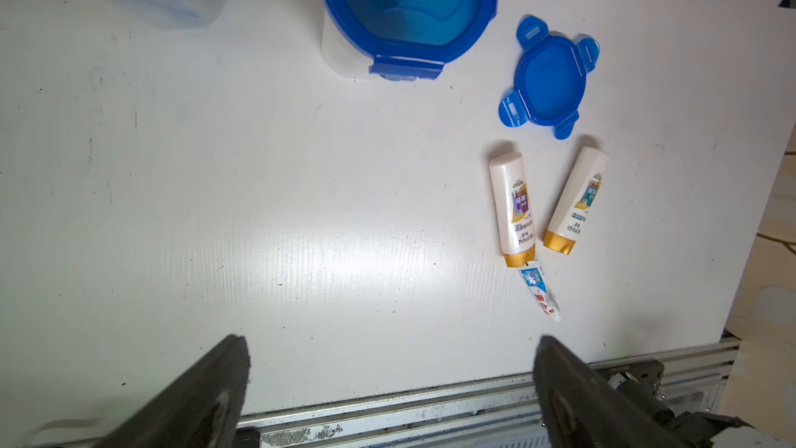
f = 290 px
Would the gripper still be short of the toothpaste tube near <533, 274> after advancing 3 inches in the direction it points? yep
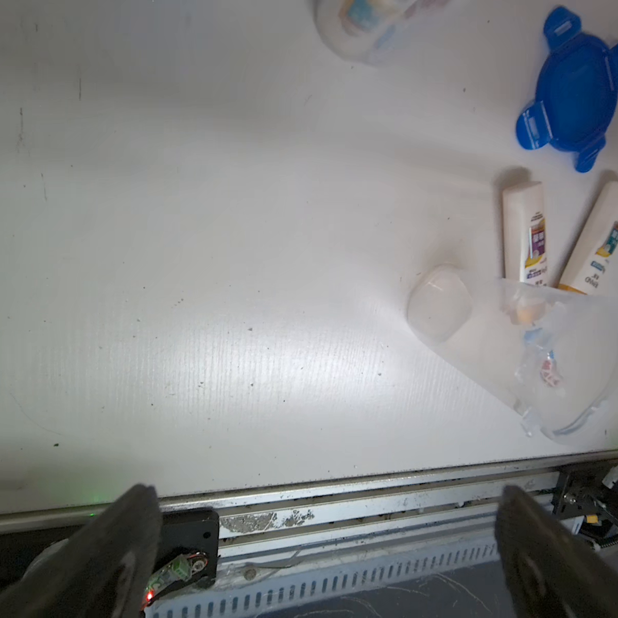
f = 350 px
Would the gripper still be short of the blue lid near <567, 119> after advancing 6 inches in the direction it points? yep
